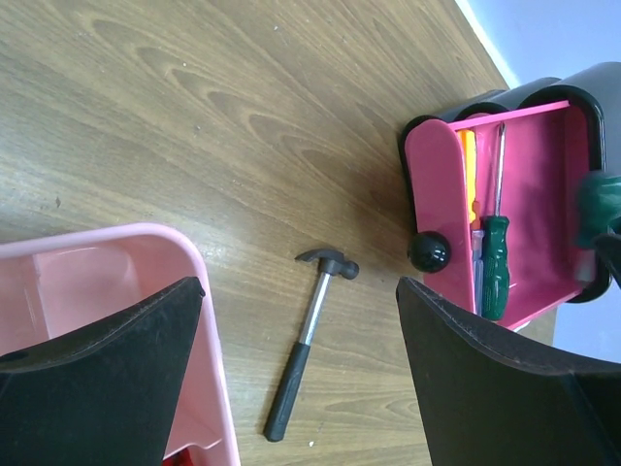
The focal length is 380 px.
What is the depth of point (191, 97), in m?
0.26
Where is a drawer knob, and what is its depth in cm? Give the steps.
Position in the image: (428, 252)
Edge pixels: (408, 252), (450, 252)
Apparent size = 450 - 408 = 42 px
Actual size ≈ 2.8 cm
Distance = focal length × actual size / apparent size = 380 × 2.8 / 42 = 25.3 cm
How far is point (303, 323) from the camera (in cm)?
33.5
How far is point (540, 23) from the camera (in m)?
0.53
